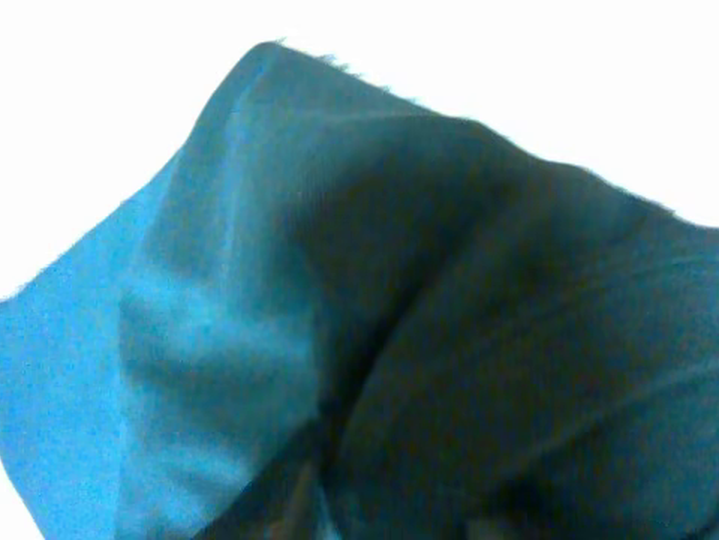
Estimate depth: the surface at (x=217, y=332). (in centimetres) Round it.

approximately 15 centimetres

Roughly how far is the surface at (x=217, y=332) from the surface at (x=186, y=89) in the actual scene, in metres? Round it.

approximately 0.09 metres

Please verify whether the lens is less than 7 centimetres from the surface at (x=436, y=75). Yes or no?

no

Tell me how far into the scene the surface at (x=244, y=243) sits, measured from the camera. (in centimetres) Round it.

approximately 15 centimetres

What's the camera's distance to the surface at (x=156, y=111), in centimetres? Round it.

approximately 19 centimetres

